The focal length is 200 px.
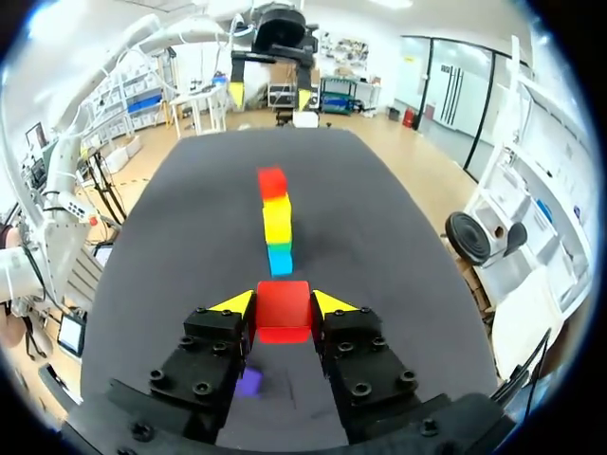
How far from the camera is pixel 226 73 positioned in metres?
3.053

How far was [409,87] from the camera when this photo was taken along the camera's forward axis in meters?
3.235

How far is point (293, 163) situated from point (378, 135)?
3092mm

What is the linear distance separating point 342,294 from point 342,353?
21.5cm

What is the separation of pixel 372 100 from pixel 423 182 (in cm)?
296.2

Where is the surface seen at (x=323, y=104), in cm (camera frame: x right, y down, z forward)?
(66.6, -231.9, 348.8)

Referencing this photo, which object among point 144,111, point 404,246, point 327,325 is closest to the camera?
point 327,325

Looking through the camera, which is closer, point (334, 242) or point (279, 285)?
point (279, 285)

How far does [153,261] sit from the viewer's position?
0.922ft

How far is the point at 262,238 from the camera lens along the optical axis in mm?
329

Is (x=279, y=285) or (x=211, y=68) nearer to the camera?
(x=279, y=285)

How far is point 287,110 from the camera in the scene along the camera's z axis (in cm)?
336.2

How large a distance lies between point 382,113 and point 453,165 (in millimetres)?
2416

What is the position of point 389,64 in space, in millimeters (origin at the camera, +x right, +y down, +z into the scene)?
(2307, -3644, 3181)

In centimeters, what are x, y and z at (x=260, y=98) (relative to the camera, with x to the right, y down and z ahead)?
(-61.2, -250.1, 350.6)

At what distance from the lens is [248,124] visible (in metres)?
2.952

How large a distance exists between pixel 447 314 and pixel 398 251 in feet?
0.474

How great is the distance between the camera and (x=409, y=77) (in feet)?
10.113

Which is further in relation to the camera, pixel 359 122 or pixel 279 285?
pixel 359 122

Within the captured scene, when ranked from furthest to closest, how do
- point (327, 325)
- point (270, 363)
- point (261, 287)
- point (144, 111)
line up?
point (144, 111) > point (270, 363) > point (261, 287) > point (327, 325)

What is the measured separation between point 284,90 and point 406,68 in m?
3.016

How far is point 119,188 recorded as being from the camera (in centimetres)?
177.9

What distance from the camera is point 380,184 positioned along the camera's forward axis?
1.503ft
